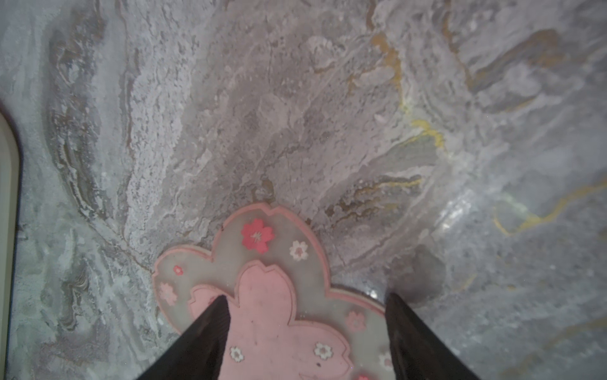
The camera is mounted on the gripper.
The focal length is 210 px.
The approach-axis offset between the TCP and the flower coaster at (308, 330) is 8 millimeters.
